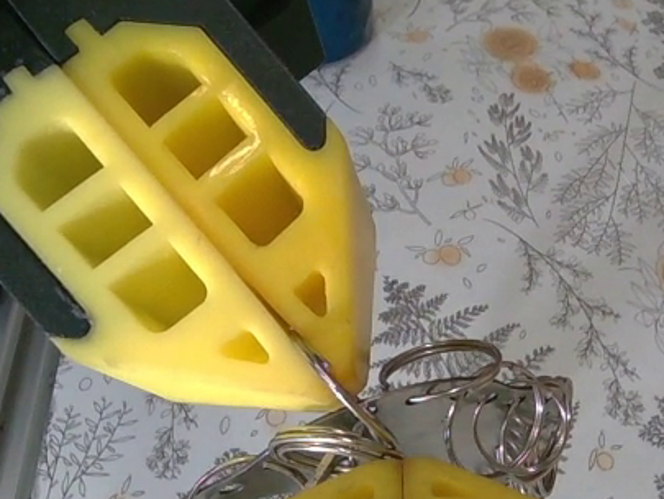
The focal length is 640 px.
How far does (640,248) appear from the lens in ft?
1.081

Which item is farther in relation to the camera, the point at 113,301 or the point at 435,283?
the point at 435,283

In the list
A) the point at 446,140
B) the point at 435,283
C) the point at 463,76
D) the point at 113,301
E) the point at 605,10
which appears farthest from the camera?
the point at 605,10

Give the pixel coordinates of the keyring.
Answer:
[495,414]

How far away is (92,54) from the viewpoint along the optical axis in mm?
98

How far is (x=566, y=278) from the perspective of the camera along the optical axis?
1.055 ft

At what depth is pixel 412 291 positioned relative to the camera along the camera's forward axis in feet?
1.065

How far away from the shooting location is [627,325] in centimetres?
30.2

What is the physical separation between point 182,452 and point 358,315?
21.0cm

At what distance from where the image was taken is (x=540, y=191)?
359 millimetres

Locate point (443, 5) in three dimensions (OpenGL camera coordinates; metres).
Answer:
(0.085, 0.185, -0.479)

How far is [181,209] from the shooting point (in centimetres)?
9.4

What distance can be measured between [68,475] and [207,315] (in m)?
0.227

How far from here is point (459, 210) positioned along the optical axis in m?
0.354

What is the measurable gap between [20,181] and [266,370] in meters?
0.045

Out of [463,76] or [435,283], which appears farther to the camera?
[463,76]

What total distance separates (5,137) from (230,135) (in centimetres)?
3.2

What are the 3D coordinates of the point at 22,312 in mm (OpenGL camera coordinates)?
(-156, -32, -339)
